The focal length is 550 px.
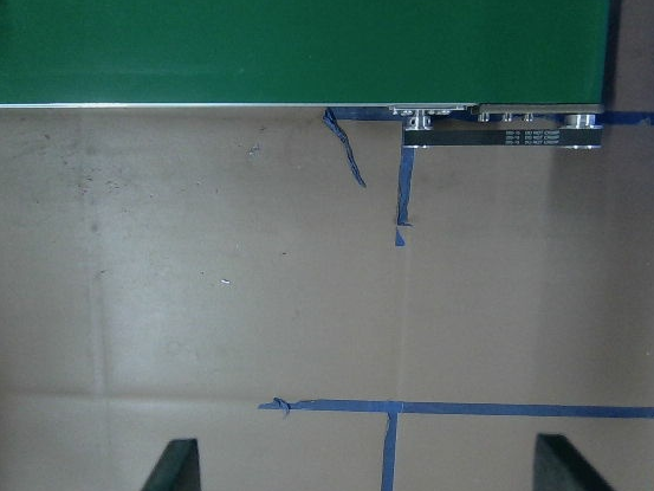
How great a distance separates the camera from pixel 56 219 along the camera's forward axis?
43.9cm

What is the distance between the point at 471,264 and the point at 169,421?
11.32 inches

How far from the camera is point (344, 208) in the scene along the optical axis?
0.43 metres

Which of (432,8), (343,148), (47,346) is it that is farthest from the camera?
(47,346)

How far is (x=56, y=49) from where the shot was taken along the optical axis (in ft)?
1.14

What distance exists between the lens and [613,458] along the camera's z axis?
1.550 ft

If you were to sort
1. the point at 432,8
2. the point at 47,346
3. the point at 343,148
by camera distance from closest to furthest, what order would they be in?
the point at 432,8 < the point at 343,148 < the point at 47,346

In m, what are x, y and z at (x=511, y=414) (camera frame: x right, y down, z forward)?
(0.156, 0.144, 0.466)

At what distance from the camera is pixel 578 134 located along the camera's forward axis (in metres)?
0.35

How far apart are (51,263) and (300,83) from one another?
0.845ft

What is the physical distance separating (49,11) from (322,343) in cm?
30.6

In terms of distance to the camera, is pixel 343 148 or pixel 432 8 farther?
pixel 343 148

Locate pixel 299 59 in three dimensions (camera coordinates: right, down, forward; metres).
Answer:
(-0.017, -0.116, 0.346)

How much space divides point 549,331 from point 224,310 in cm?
26.8

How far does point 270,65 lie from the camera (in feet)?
1.14

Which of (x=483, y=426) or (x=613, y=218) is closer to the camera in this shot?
(x=613, y=218)

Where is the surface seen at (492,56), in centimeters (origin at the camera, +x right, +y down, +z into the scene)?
(10.3, -11.8, 34.4)

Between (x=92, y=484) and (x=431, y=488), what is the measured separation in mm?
299

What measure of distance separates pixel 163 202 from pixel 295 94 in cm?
15.2

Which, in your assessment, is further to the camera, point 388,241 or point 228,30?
point 388,241

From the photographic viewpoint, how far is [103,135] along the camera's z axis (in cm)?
42.6

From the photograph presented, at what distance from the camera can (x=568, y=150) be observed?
0.42 metres

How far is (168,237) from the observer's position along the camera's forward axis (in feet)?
1.45
